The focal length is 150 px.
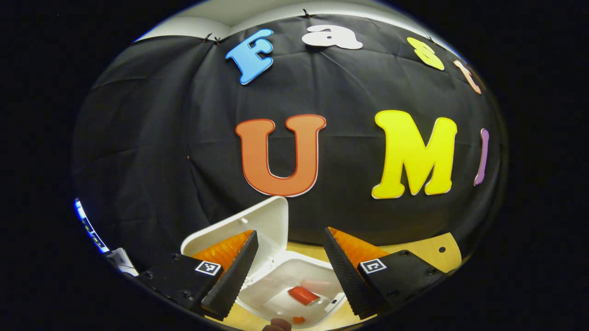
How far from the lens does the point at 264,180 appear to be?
493 millimetres

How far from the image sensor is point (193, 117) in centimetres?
51.6

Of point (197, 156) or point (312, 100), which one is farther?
point (197, 156)

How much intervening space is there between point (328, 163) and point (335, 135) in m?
0.097

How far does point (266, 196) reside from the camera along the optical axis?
504mm

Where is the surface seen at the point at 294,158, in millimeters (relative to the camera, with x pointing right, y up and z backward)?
(4, 39, -454)

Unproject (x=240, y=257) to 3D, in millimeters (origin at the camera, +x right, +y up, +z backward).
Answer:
(-39, -75, -86)

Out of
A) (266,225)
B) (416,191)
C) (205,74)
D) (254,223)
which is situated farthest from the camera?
(205,74)

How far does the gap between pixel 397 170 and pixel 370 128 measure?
0.162 metres

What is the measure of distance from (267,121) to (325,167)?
0.251m

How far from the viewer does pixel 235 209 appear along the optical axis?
22.29 inches

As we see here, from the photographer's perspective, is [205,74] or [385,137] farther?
[205,74]

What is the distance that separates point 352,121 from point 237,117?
1.307ft

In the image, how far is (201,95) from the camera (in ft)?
1.633

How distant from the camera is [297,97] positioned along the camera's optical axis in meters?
0.425

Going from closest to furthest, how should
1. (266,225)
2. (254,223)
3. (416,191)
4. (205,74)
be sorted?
(254,223)
(266,225)
(416,191)
(205,74)

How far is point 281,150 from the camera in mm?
461

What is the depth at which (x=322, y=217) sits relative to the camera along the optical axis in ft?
1.534

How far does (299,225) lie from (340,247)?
0.431m

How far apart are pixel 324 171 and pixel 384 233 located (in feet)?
1.178

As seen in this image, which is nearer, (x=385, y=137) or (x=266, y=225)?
(x=266, y=225)

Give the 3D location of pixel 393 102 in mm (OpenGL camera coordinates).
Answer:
(305, 232, -330)

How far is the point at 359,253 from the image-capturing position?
3.31 inches
